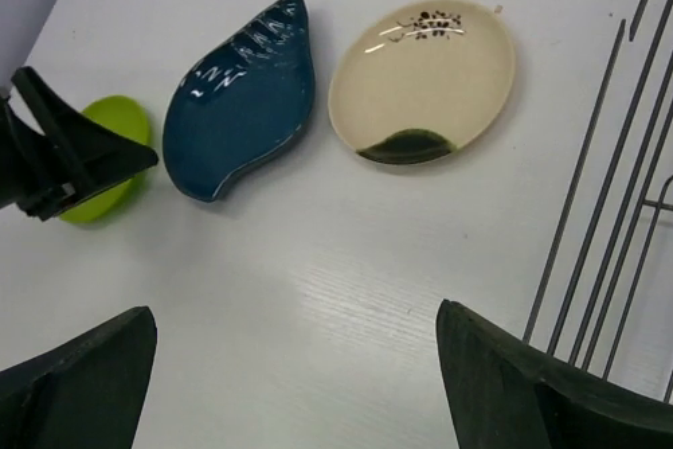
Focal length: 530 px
Prompt: What is the fingertip distance to the dark teal teardrop plate at (x=245, y=101)?
Response: roughly 15.1 in

Prompt: In which direction and by how much should the end effector translate sideways to align with the small cream plate at (x=423, y=81)?
Response: right 3.8 in

Prompt: Along the gripper's pointing direction, how far is the fingertip plane from the small cream plate at (x=423, y=81)?
Response: roughly 11.7 in

